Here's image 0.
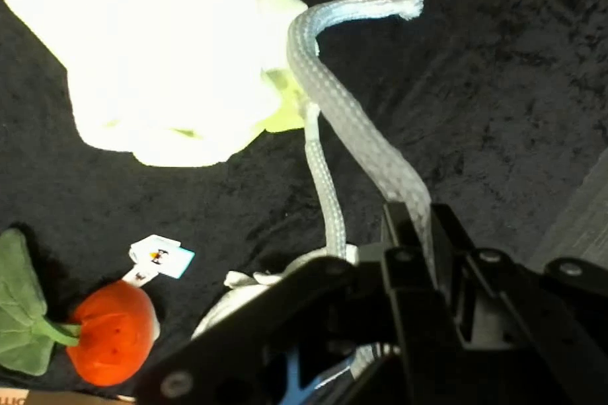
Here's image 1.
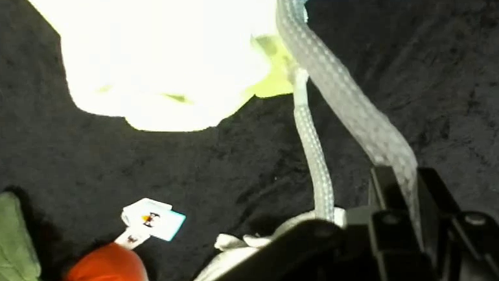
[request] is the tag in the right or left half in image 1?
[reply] left
